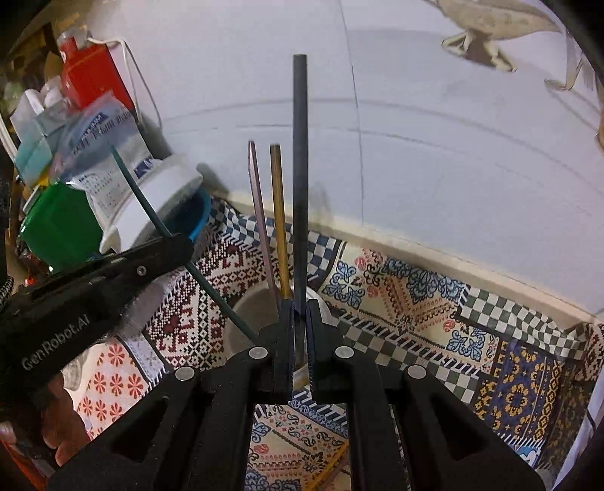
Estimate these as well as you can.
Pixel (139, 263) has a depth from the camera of 9.2 cm.
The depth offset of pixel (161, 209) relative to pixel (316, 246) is -6.2 cm.
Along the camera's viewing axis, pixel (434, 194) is 19.0 cm out.
